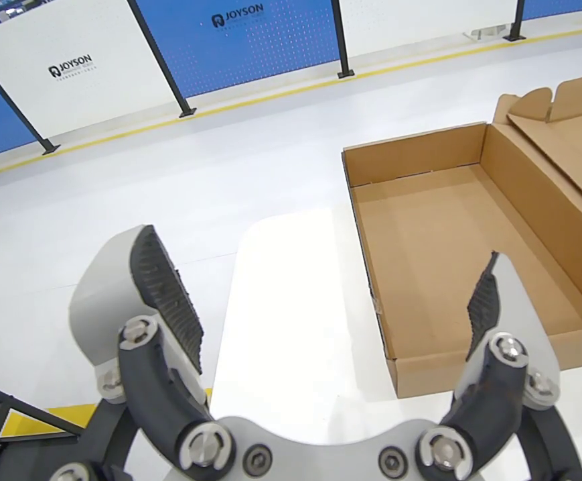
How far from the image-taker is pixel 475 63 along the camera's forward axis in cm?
224.4

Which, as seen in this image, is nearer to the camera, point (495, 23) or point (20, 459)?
point (20, 459)

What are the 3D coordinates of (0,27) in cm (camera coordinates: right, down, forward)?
(-215.6, -157.0, 235.4)

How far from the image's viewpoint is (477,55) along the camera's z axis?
7.631 feet

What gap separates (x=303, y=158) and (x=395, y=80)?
1.106 meters

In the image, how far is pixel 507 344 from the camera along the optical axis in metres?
0.079

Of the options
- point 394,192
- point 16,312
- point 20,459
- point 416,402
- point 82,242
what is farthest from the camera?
point 82,242

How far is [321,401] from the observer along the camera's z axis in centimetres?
28.3

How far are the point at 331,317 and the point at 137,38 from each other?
3018mm

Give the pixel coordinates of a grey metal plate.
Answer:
(322,457)

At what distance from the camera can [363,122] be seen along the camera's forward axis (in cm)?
203.1

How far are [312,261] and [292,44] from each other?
2.728 metres

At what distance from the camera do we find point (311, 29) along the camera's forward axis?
8.232 ft

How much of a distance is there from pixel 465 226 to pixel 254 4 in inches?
107.12

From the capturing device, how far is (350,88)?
2434 millimetres

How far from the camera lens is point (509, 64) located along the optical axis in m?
2.114

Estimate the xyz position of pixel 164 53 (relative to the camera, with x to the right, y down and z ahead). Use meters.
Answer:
(-1.028, -1.515, 2.642)

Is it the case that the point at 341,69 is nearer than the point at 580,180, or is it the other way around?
the point at 580,180
